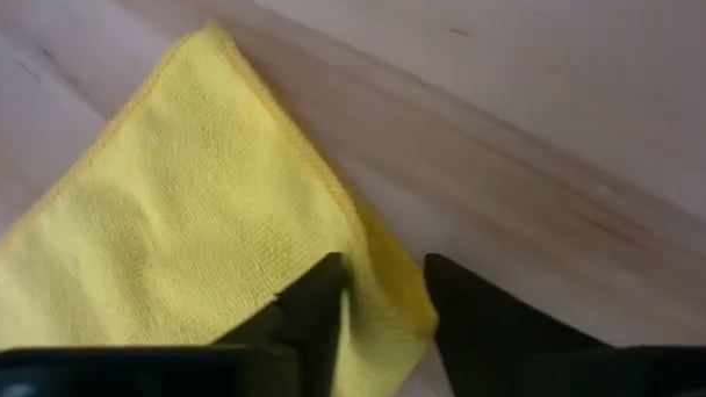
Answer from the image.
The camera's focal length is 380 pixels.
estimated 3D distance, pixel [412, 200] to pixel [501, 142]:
31 mm.
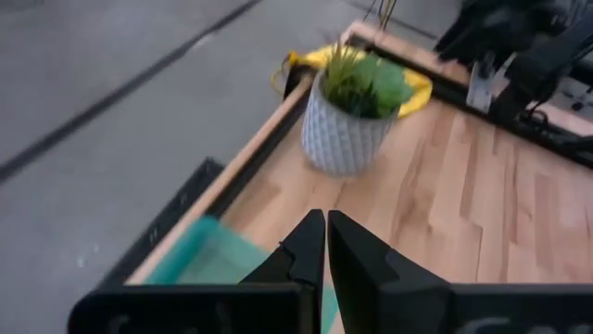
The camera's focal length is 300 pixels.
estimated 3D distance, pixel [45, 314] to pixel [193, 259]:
1033 mm.
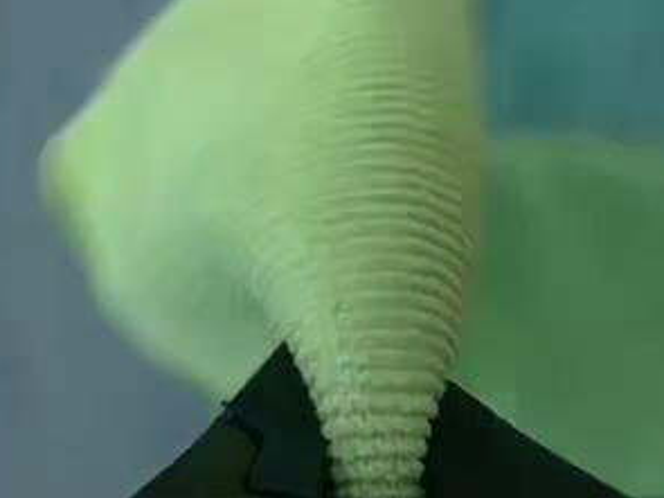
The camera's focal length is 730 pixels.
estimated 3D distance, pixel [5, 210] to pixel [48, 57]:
303 mm.
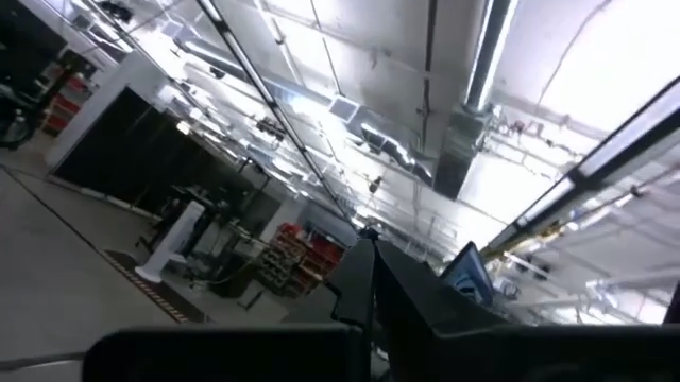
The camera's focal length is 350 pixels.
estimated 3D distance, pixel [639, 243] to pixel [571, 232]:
597 mm.
